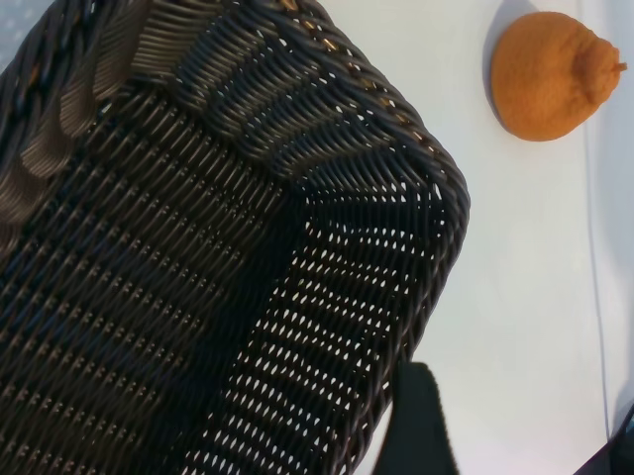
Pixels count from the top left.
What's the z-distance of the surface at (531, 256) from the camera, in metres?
It's 0.432 metres away.
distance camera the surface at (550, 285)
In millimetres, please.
Roughly 456 millimetres from the viewpoint.
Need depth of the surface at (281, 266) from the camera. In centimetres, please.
Roughly 26.9 centimetres.
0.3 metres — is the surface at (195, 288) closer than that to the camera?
Yes.
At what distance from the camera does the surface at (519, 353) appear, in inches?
About 17.4 inches.
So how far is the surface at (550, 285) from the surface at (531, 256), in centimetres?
My estimate is 4.5 centimetres.
